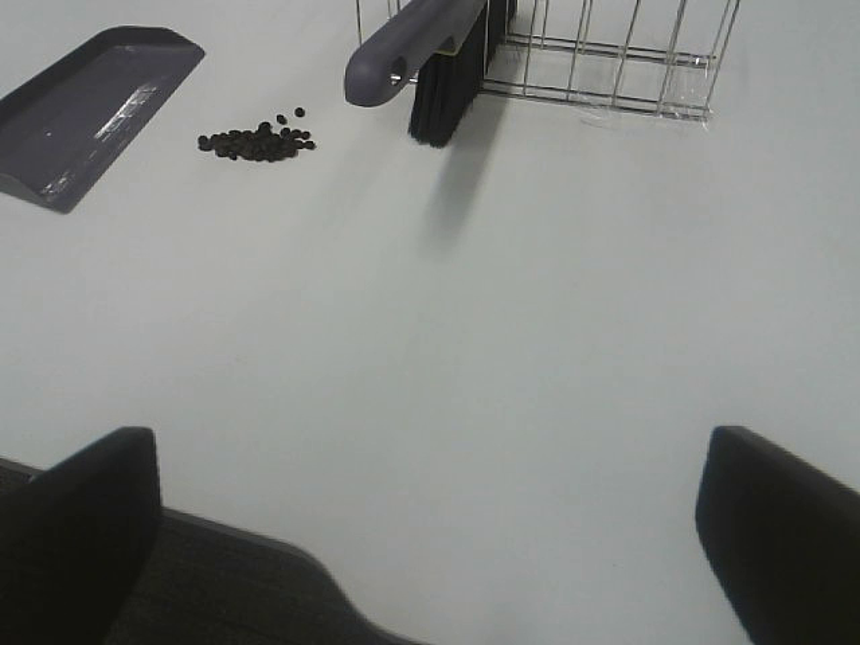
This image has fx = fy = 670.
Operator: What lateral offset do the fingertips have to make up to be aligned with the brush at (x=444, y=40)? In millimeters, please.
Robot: Roughly 17 mm to the right.
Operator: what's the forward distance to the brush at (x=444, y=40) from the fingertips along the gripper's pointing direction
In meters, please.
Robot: The brush at (x=444, y=40) is 0.375 m ahead.
